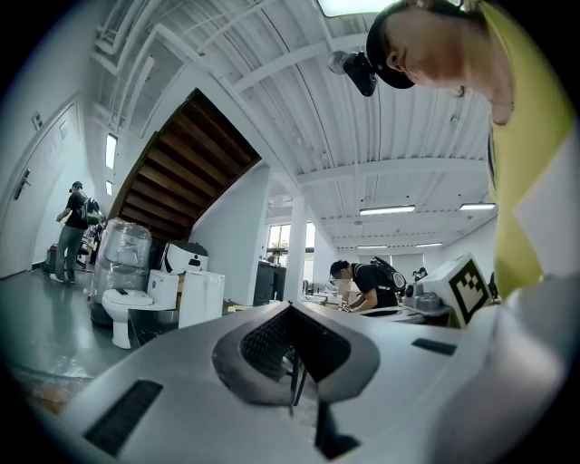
What's the camera depth reading for the surface at (401,167), in feet? A rough figure will do. Leave out the unit.

5

I want to know how far the surface at (401,167) is from the surface at (304,201). Answer in feet. A rough figure will do. Leave out the unit.

6

In this picture, how far from the camera is the surface at (234,178), in feet? A rough figure will do. Leave out the unit.

7

Tell me if the surface at (326,190) is beyond 6 ft from the camera.

yes

what is distance of the surface at (243,158) to the camera
Answer in feet. A rough figure will do. Leave out the unit.

6

Between the surface at (304,201) and the surface at (401,267), how much farther out is the latter, in feet? A rough figure will do. Leave out the unit.

5

